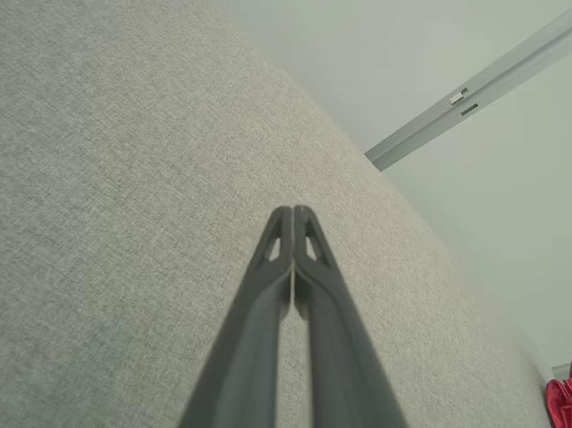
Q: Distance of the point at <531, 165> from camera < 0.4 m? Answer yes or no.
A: no
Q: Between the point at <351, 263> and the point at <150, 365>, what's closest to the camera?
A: the point at <150, 365>
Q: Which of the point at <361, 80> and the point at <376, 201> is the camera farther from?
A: the point at <361, 80>
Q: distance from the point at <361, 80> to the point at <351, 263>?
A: roughly 0.518 m
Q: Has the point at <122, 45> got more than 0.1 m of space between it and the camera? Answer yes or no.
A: yes
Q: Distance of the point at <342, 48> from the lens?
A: roughly 0.641 m
